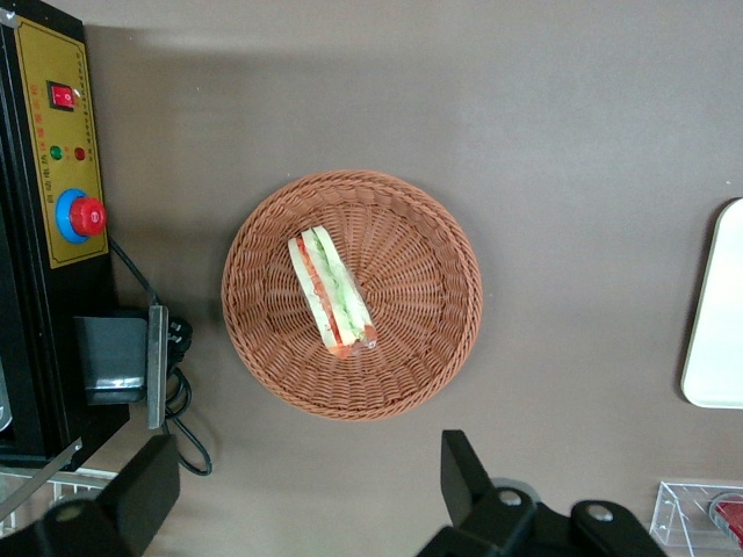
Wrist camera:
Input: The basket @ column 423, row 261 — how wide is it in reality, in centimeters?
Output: 29.3 centimeters
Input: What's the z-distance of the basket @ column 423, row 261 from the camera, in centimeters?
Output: 53.0 centimeters
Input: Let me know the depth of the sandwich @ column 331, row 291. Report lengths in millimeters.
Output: 462 millimeters
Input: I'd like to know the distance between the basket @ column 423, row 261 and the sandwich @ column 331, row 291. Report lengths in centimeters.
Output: 12.7 centimeters
